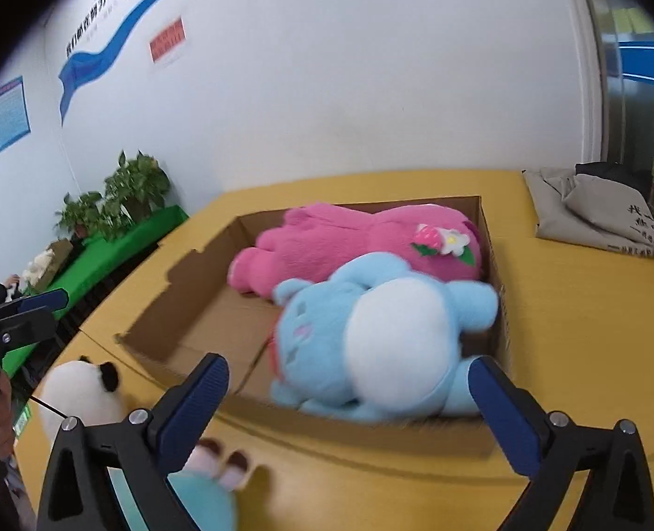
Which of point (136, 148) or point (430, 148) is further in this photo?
point (136, 148)

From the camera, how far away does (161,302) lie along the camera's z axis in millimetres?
394

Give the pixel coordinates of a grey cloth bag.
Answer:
(593, 208)

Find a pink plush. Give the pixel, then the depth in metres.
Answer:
[345, 241], 0.344 metres

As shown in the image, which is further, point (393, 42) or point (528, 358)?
point (393, 42)

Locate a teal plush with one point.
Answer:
[215, 503]

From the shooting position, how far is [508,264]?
1.235 ft

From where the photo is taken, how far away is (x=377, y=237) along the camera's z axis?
320 millimetres

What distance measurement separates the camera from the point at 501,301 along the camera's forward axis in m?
0.216

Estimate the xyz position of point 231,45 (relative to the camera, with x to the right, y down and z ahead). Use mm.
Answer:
(-347, -759, 740)

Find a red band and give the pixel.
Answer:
(274,348)

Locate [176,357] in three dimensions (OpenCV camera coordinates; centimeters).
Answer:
(-23.1, 13.8, 37.9)

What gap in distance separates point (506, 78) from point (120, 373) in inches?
43.49

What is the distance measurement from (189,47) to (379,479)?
51.98 inches

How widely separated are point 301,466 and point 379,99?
85.4 centimetres

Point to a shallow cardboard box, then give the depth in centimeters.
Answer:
(438,432), 15.7 centimeters

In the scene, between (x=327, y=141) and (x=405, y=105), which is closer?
(x=405, y=105)

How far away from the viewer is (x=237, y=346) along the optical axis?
37.4cm

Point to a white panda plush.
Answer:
[82, 391]

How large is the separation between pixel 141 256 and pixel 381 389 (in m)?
1.337

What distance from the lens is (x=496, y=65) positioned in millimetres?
529

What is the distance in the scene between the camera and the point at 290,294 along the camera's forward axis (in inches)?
11.90

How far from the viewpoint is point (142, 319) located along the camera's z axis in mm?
358
